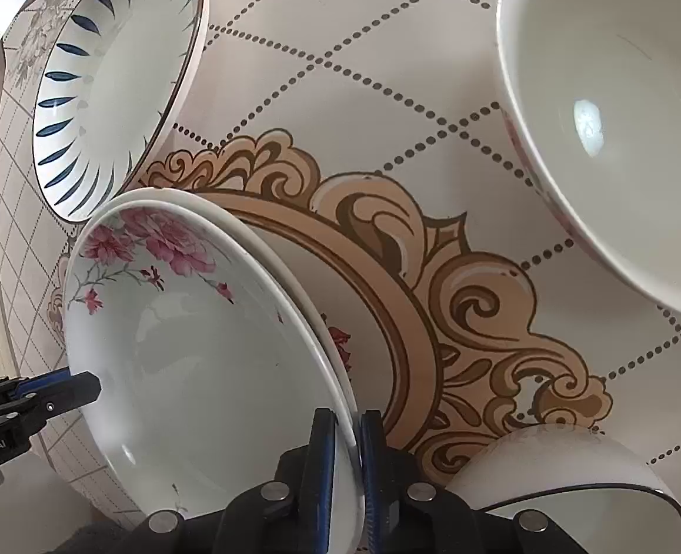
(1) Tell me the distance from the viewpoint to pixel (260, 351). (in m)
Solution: 0.146 metres.
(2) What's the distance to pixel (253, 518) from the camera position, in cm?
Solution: Close to 5.9 centimetres.
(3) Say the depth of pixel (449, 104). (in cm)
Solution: Its depth is about 12.1 centimetres.
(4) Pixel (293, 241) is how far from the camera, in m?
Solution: Looks like 0.154 metres.
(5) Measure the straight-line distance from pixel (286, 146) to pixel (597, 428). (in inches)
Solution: I'd say 7.1 inches.
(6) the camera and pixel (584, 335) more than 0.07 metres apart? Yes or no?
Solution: Yes.
